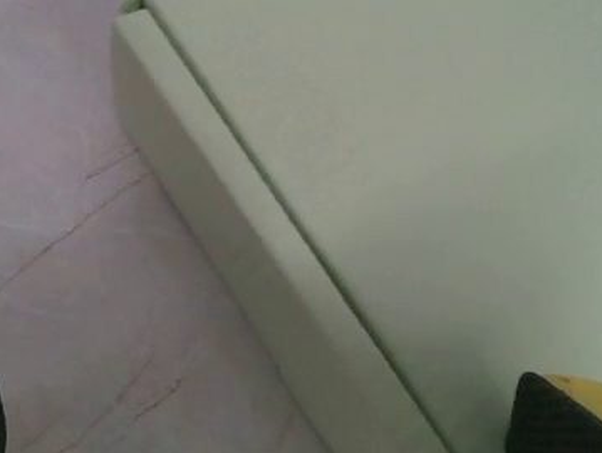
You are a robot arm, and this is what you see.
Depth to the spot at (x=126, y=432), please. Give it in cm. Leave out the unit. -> 12.4
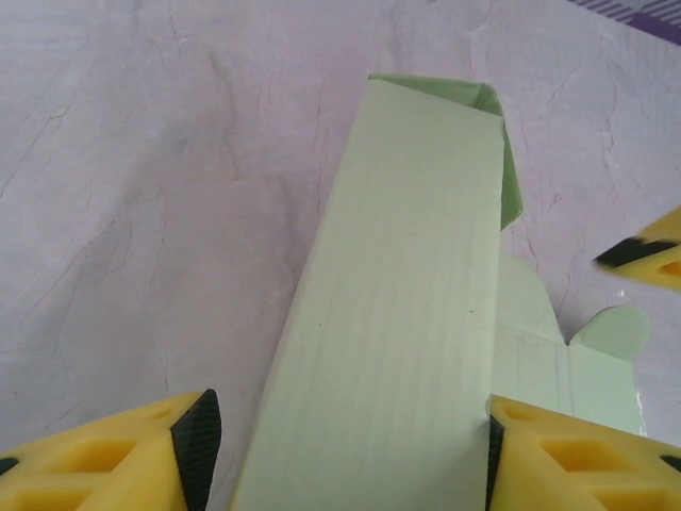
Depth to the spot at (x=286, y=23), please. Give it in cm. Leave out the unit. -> 28.3
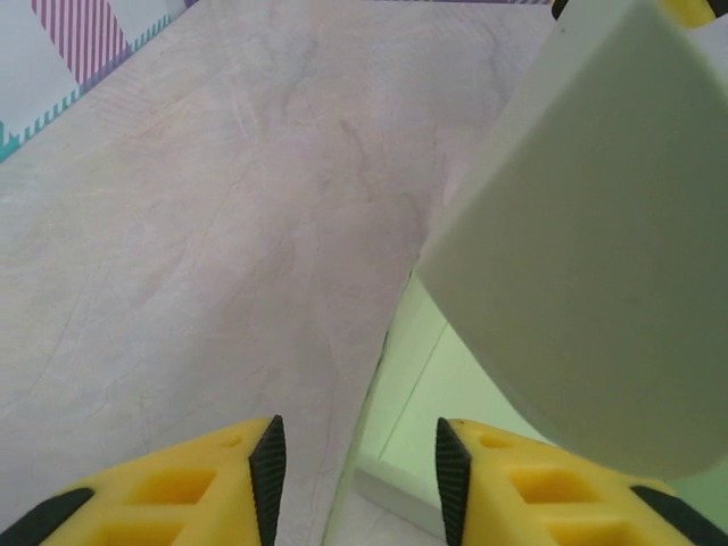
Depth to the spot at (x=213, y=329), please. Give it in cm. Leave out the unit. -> 22.4
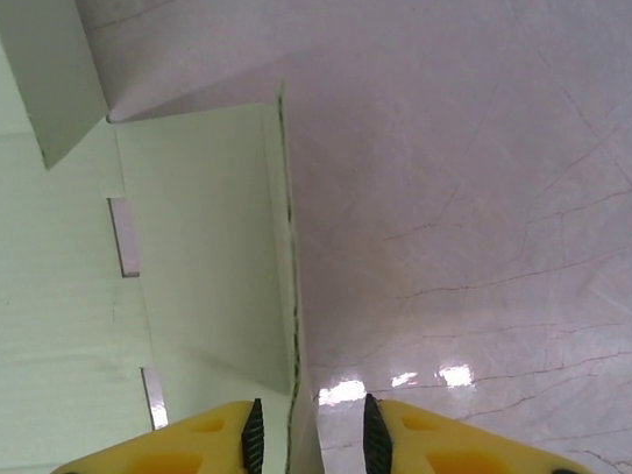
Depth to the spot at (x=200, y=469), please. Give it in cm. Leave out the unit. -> 6.3
